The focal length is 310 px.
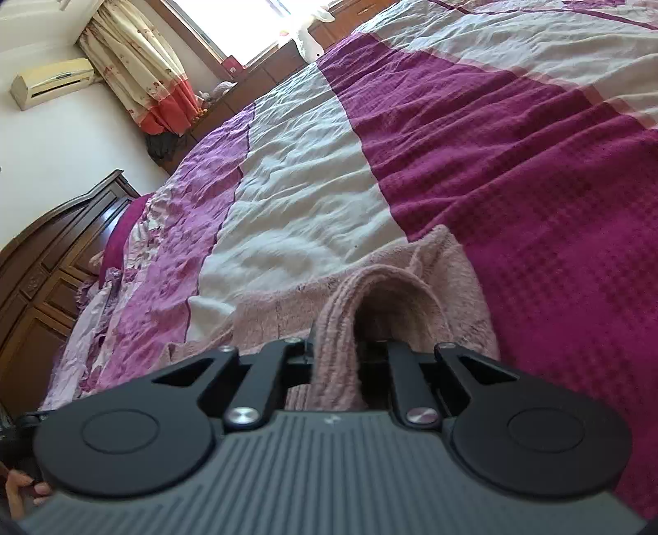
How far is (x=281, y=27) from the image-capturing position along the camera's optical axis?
6.424 feet

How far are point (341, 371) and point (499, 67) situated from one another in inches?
13.13

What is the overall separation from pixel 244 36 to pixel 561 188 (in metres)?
2.781

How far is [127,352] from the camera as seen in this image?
451mm

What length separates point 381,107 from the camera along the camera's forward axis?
391 millimetres

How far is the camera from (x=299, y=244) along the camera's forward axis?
276 mm

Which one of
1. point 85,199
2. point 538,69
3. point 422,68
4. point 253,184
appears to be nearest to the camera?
point 538,69

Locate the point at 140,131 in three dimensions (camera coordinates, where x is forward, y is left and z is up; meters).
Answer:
(2.109, 1.674, 1.065)

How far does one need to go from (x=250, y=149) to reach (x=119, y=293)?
65.2cm

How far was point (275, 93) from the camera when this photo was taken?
0.961 m

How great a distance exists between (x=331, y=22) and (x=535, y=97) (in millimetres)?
2003

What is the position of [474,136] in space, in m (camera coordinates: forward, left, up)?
(0.203, -0.106, 0.090)

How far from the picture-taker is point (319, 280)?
21.7 centimetres

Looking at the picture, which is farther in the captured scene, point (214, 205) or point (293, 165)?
point (214, 205)

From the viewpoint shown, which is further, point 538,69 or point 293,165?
point 293,165

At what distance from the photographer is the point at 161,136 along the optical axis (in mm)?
2047

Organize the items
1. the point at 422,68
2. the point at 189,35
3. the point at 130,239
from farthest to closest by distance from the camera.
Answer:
1. the point at 189,35
2. the point at 130,239
3. the point at 422,68

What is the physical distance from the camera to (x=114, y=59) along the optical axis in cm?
171.2

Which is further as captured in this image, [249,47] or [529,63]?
[249,47]

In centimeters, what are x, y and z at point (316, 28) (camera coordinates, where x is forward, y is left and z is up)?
(163.8, 11.5, 150.9)

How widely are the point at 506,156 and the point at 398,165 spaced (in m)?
0.104

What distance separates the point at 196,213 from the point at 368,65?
57.8 cm

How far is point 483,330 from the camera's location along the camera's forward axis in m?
0.112
